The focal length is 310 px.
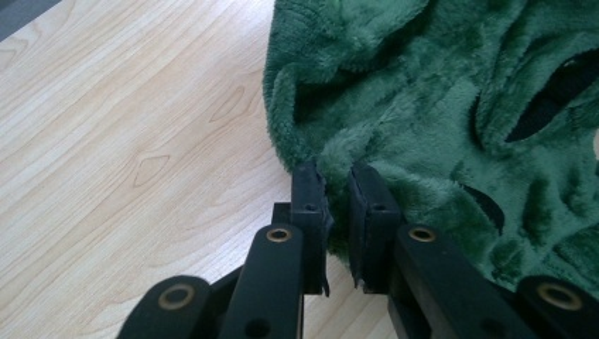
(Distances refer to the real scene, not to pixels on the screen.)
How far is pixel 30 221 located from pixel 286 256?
0.751ft

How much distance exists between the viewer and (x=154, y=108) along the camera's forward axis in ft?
0.754

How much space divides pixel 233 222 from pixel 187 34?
163 millimetres

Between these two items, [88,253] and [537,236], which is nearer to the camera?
[537,236]

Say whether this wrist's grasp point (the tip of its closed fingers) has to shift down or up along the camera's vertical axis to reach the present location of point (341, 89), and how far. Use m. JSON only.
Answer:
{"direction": "up", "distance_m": 0.038}

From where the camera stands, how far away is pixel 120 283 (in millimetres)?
190

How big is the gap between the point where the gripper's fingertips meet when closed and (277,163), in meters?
0.102

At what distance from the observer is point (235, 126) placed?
0.222m

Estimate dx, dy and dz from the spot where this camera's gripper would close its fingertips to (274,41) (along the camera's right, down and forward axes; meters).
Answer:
(-0.019, -0.056, 0.001)

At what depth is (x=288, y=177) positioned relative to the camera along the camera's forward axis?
0.208 metres

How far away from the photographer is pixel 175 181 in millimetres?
210

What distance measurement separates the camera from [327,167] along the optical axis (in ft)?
0.308

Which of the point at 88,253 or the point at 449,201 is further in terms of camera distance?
the point at 88,253

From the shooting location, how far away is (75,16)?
26.3 centimetres

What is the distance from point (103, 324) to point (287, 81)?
0.612 feet

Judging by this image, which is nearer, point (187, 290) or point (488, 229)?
point (187, 290)

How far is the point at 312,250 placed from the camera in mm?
78

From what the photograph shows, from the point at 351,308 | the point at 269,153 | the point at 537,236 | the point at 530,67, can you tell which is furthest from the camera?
the point at 269,153

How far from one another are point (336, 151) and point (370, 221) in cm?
2.9

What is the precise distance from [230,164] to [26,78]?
18.8cm

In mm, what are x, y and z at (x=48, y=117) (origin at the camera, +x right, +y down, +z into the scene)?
(-191, -39, 231)

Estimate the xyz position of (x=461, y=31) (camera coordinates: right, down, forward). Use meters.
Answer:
(0.063, -0.054, 0.119)

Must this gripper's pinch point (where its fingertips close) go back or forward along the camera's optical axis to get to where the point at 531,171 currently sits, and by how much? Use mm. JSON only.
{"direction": "forward", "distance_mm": 24}

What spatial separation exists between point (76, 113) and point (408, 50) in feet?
0.786

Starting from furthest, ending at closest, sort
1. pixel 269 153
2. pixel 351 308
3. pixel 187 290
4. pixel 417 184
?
pixel 269 153, pixel 351 308, pixel 417 184, pixel 187 290

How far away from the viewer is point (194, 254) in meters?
0.194

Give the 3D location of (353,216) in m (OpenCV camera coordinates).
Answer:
(0.015, 0.013, 0.085)
